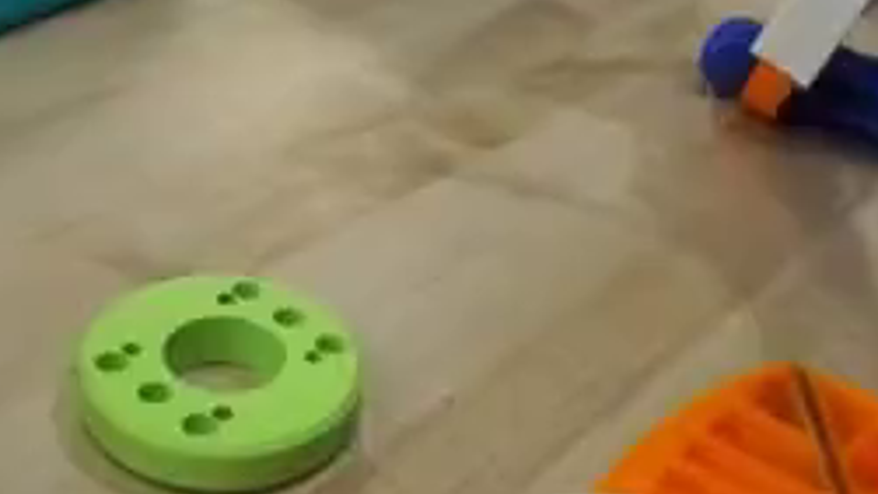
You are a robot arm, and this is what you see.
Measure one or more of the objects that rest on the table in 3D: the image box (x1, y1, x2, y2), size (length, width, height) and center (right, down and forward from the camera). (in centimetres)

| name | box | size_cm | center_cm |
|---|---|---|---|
| green plastic disc | [73, 277, 360, 494] | [8.3, 8.3, 2.2] | [-7.0, 4.5, 40.3] |

